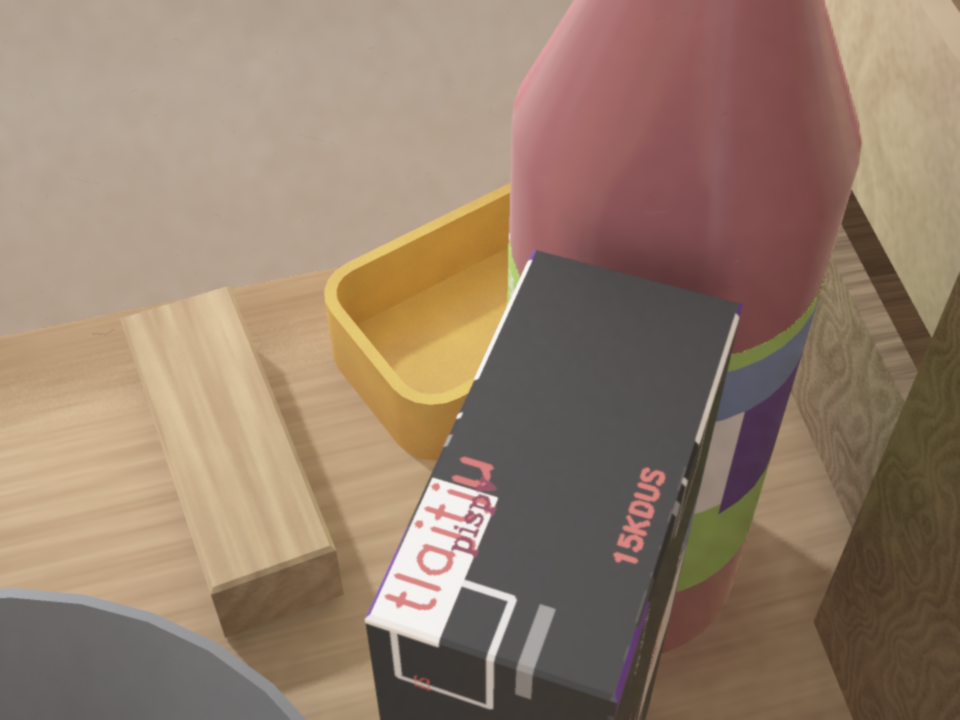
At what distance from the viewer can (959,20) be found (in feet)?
1.073

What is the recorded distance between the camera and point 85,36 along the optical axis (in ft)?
1.982

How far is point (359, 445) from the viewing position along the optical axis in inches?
18.36

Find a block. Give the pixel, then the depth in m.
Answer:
[232, 462], 0.425 m

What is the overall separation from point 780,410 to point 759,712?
114 millimetres

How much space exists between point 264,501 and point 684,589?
0.429 ft

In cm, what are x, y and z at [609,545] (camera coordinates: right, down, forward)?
(2.2, 3.1, 22.3)

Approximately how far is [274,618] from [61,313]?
1.206ft

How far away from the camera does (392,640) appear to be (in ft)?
0.717

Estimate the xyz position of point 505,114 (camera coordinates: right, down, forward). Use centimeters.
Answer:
(1.4, -13.0, 71.1)

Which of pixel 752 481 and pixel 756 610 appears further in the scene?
pixel 756 610

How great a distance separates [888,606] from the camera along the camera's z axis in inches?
14.30

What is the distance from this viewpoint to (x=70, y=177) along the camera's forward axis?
0.663 meters

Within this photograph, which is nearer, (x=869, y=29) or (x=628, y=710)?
(x=628, y=710)

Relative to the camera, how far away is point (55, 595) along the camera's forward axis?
380 millimetres

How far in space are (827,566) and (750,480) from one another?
96 millimetres

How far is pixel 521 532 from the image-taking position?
8.86 inches

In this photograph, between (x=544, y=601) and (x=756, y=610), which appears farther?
(x=756, y=610)
